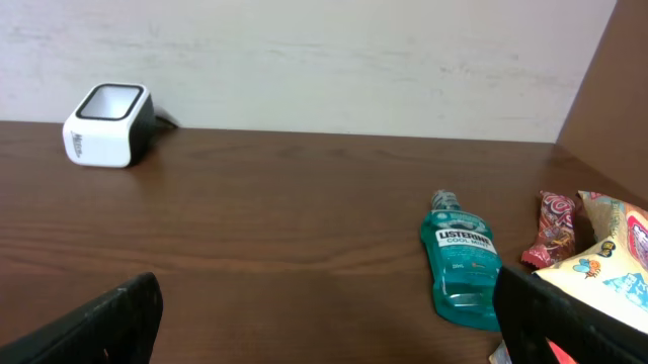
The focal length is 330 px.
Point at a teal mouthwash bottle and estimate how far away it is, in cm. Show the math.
Pixel: (456, 233)
Opposite edges: (431, 267), (497, 254)
Size in pixels = √((497 − 431)² + (267 − 254)²) = 67 px
Real size ≈ 6.5 cm
Distance = focal length × real size ÷ size in pixels = 330 × 6.5 ÷ 67 = 32.0 cm
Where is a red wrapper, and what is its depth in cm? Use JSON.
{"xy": [552, 248], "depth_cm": 34.4}
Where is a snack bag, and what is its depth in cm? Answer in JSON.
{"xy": [601, 276], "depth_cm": 26.8}
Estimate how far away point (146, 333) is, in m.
0.085
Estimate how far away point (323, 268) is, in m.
0.331
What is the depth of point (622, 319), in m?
0.254
